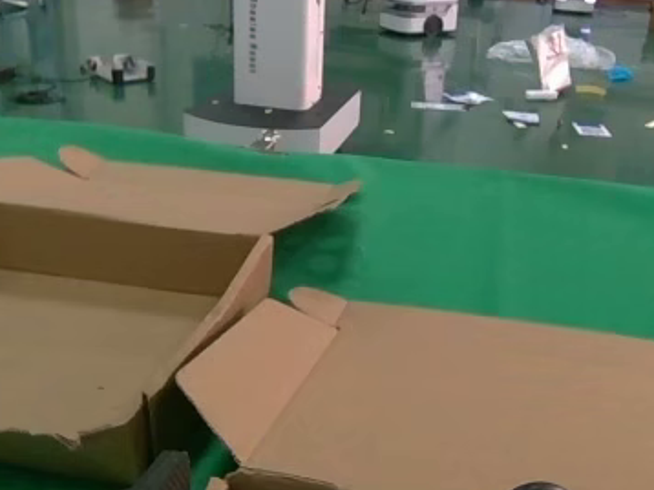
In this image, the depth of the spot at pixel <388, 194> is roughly 69.3 cm.
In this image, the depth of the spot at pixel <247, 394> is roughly 34.9 cm.
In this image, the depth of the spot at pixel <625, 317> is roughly 50.6 cm.
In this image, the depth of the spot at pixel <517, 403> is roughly 37.2 cm.
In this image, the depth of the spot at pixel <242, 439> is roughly 31.7 cm.
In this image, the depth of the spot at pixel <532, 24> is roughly 588.3 cm.
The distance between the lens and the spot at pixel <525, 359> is 42.2 cm.
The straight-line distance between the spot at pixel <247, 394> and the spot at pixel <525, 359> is 17.1 cm.
